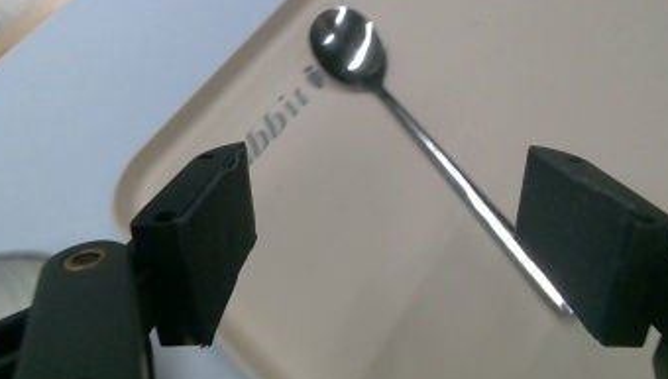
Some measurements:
Operator: Taking pixel (219, 218) as the closer one, how much farther is pixel (555, 120)? Answer in centimeters. Round it. Tell me briefly.
Robot: About 9 cm.
Operator: What's the length of the vector from pixel (399, 309) to pixel (568, 118)? Answer in centimeters. Round it. Tell me briefly.
Robot: Approximately 11 cm.
Operator: What's the camera's distance to the spoon seen at (348, 50)? Answer in centimeters. Round it. Tell me briefly.
Robot: Its depth is about 22 cm.
Operator: How far do you reckon the spoon seen at (348, 50) is from pixel (317, 342)? Answer in centimeters. Round it. Tell me briefly.
Robot: Somewhere around 14 cm.
Operator: Find the distance between pixel (219, 218) and pixel (160, 132). Answer in centimeters. Round it. Tell me briefly.
Robot: Estimated: 17 cm.
Operator: Which is the far one, pixel (568, 118) or pixel (160, 132)? Tell me briefly.
Robot: Pixel (160, 132) sits farther back.
Operator: From where this photo was taken, how far away is pixel (317, 342)? Answer in centimeters. Round it. Tell me briefly.
Robot: I'd estimate 17 cm.
Operator: Is pixel (399, 309) farther from the camera than pixel (380, 120)?
Robot: no
